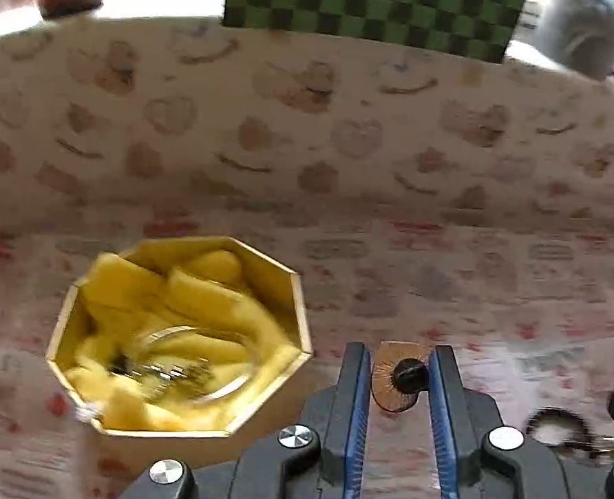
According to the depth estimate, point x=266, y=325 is one hundred ninety-five millimetres from the camera.
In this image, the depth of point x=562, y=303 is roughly two hundred sixty millimetres.
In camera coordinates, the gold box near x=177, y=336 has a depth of two hundred nine millimetres.
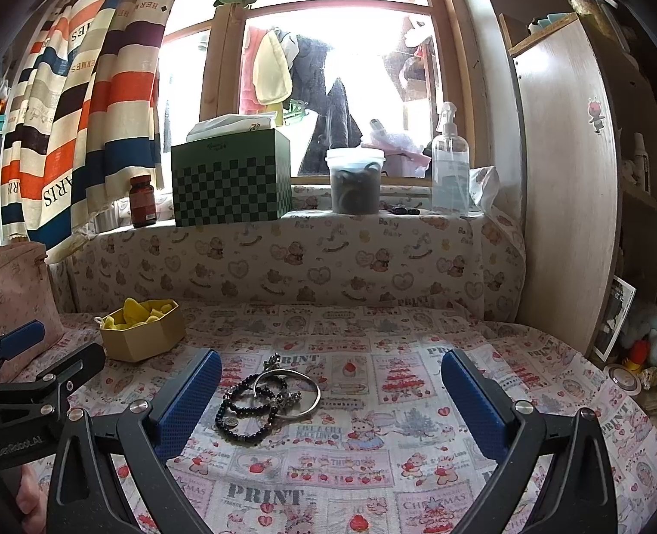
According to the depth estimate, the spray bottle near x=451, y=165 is four hundred one millimetres from the camera.
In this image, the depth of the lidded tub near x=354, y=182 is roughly three hundred eighty-nine millimetres.
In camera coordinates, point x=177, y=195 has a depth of three hundred fifty-four millimetres.
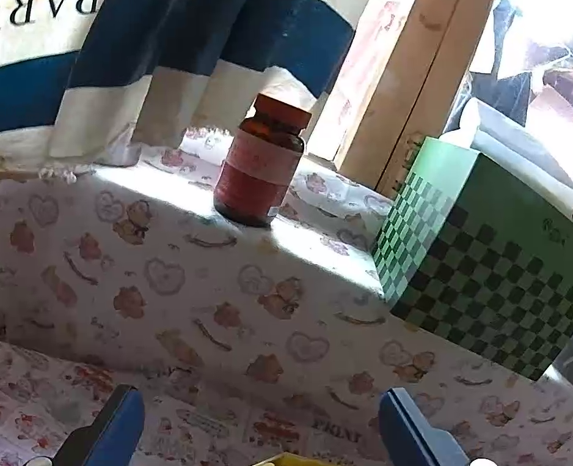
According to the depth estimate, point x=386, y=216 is three hundred seventy-nine millimetres from the camera.
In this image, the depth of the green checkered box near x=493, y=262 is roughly two hundred forty millimetres.
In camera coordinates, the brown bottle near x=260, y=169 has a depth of two hundred eighty-five millimetres.
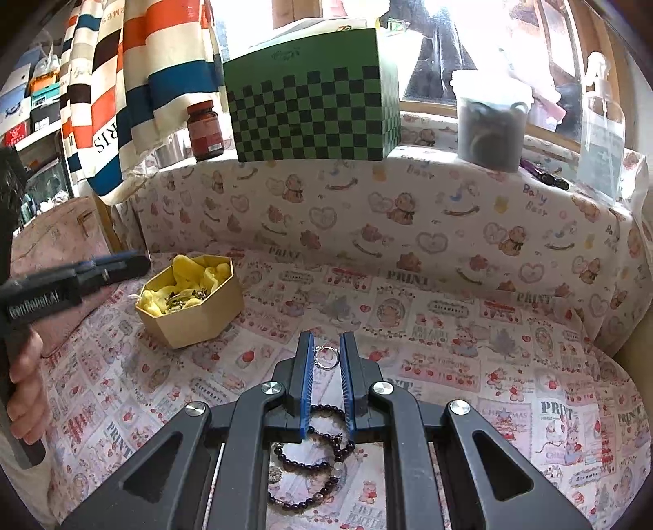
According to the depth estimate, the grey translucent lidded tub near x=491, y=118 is one hundred seventy-one millimetres from the camera.
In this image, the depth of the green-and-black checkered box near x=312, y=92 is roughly one hundred eighty-seven millimetres.
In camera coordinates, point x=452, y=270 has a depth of two hundred sixty-eight millimetres.
